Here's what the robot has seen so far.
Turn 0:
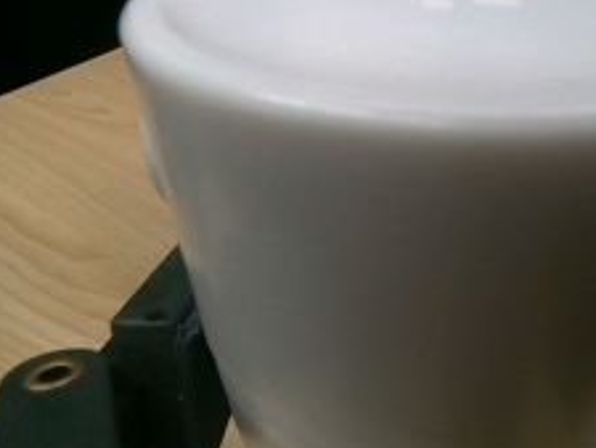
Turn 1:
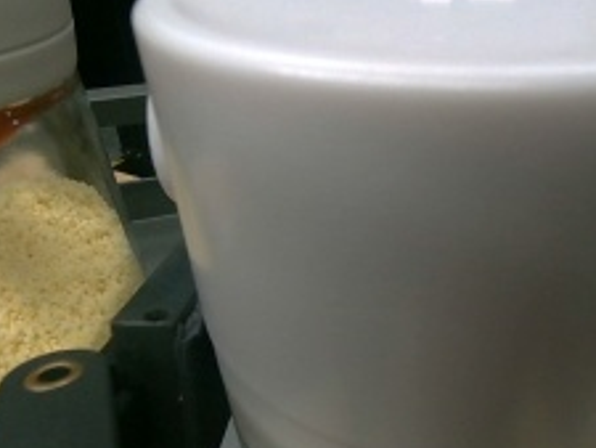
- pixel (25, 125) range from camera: 0.096 m.
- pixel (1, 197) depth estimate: 0.099 m.
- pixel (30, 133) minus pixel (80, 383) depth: 0.031 m.
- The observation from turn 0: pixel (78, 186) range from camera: 0.336 m.
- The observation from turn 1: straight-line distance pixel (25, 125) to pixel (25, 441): 0.054 m.
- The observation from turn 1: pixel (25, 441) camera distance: 0.060 m.
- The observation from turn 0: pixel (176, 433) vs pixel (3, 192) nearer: Pixel (176, 433).
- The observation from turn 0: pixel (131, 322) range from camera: 0.072 m.
